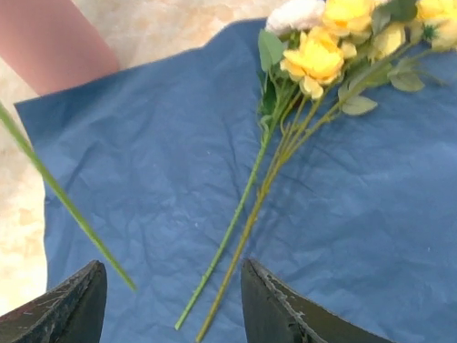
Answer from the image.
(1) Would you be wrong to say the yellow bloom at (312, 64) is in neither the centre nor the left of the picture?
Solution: no
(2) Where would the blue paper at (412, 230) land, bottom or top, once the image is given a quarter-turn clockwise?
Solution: bottom
